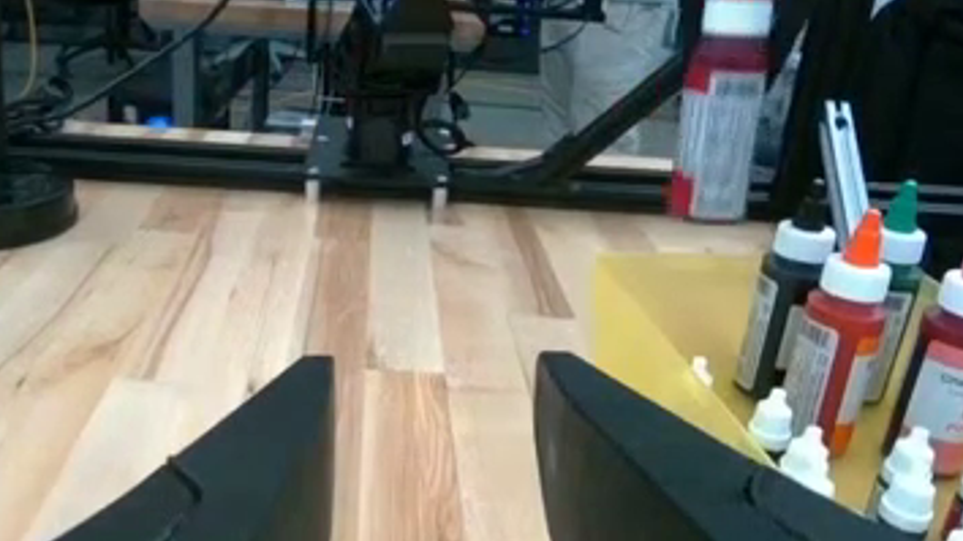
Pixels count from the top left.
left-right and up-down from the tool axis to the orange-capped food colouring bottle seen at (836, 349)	21.0 cm right; 13.1 cm down
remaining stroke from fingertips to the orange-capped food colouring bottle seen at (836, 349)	27.3 cm
